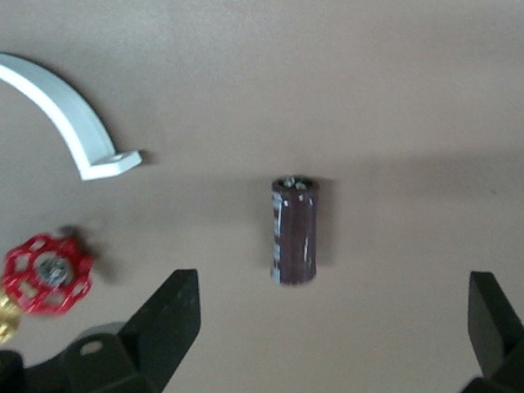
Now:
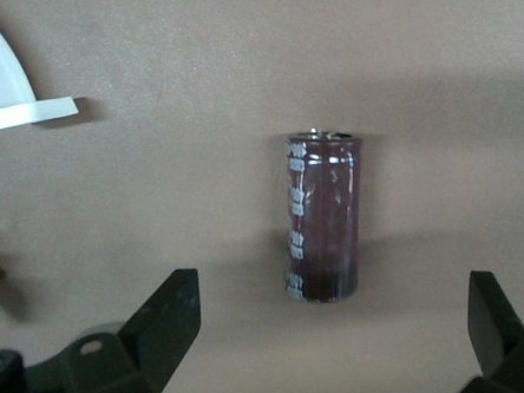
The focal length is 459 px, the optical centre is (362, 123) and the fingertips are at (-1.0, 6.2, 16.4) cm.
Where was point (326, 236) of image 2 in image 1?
[294, 248]
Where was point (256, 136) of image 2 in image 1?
[254, 176]
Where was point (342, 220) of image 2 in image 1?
[304, 238]
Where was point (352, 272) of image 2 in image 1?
[312, 267]
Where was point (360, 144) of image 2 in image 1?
[318, 190]
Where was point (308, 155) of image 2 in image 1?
[283, 200]
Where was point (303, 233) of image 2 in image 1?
[280, 245]
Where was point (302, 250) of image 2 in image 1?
[279, 255]
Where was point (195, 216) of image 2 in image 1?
[216, 224]
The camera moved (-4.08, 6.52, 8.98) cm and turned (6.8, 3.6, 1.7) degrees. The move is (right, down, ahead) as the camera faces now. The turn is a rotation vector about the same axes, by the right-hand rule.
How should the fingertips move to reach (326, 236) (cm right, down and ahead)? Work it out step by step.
Match in image 1: (294, 248)
Lens distortion: small
Without the rotation = (294, 248) rotated by (-6.8, -3.6, -1.7) degrees = (266, 313)
Shift in y = 313 - 236 = 77 px
Pixels from centre = 313 - 123 = 190 px
Depth = (focal length * move down - pixels from centre * move ahead) / shift = (459 * 6.52 - 190 * 8.98) / 77 = (2992.68 - 1706.2) / 77 = 1286.48 / 77 = 16.7 cm
Right of the camera = (x - centre x) * depth / focal length = (326 - 362) * 16.7 / 459 = -1.3 cm
Down from the camera = (y - centre y) * depth / focal length = (236 - 123) * 16.7 / 459 = 4.1 cm
From the fingertips = (right, down, depth) - fingertips = (-1.3, 4.1, 16.7) - (-1.0, 6.2, 16.4) = (-0.3, -2.1, 0.3) cm
Between the fingers? no
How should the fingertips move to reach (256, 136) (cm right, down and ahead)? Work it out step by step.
Match in image 1: (254, 176)
Lens distortion: small
Without the rotation = (254, 176) rotated by (-6.8, -3.6, -1.7) degrees = (223, 237)
Shift in y = 237 - 136 = 101 px
Pixels from centre = 237 - 123 = 114 px
Depth = (focal length * move down - pixels from centre * move ahead) / shift = (459 * 6.52 - 114 * 8.98) / 101 = (2992.68 - 1023.72) / 101 = 1968.96 / 101 = 19.5 cm
Right of the camera = (x - centre x) * depth / focal length = (256 - 362) * 19.5 / 459 = -4.5 cm
Down from the camera = (y - centre y) * depth / focal length = (136 - 123) * 19.5 / 459 = 0.6 cm
From the fingertips = (right, down, depth) - fingertips = (-4.5, 0.6, 19.5) - (-1.0, 6.2, 16.4) = (-3.5, -5.6, 3.1) cm
Between the fingers? no
